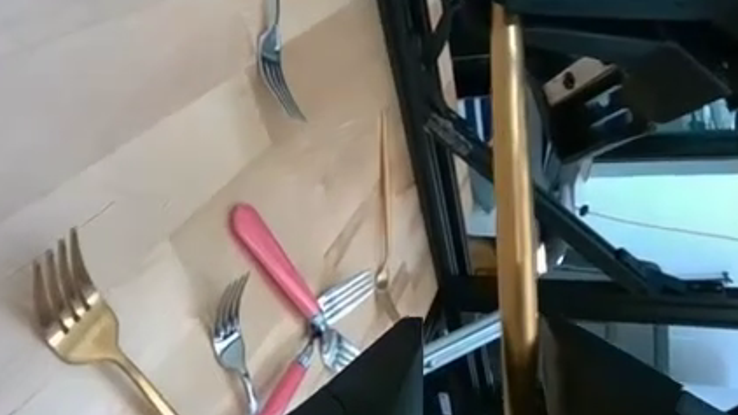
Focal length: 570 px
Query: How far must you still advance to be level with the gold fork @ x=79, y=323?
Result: Approx. 0.097 m.
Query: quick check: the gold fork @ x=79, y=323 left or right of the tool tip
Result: I'd say left.
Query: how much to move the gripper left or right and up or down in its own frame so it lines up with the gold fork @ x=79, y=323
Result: It's 0.146 m to the left and 0.049 m down in the gripper's frame.
